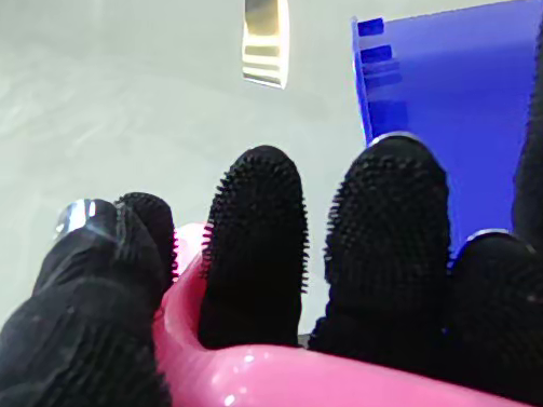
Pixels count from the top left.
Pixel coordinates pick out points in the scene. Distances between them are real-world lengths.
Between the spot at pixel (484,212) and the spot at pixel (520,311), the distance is 28.3 cm.
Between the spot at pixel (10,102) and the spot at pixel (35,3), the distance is 19.9 cm.
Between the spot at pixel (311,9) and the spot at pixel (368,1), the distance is 7.1 cm.
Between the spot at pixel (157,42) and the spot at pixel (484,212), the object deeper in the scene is the spot at pixel (157,42).
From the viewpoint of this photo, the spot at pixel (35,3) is 88.2 cm away.
